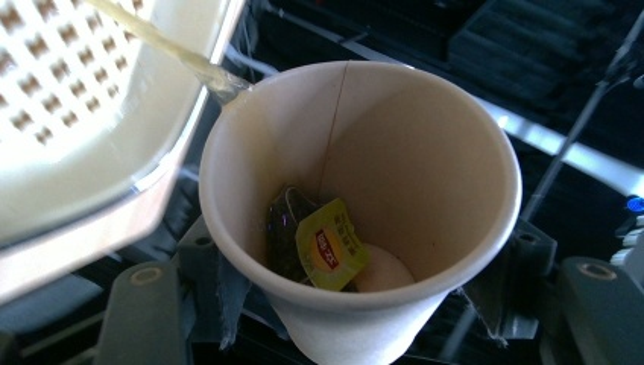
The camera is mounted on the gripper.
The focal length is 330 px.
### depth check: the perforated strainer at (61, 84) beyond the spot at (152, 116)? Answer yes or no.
No

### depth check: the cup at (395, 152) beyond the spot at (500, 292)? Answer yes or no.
Yes

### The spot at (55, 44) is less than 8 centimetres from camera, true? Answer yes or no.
No

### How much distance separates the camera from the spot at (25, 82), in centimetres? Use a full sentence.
In camera coordinates, the spot at (25, 82) has a depth of 10.5 centimetres.

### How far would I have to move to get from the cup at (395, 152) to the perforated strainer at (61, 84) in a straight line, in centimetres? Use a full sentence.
The 3D distance between the cup at (395, 152) and the perforated strainer at (61, 84) comes to 12.1 centimetres.

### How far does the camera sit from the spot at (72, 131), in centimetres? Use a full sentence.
The estimated depth of the spot at (72, 131) from the camera is 12.9 centimetres.

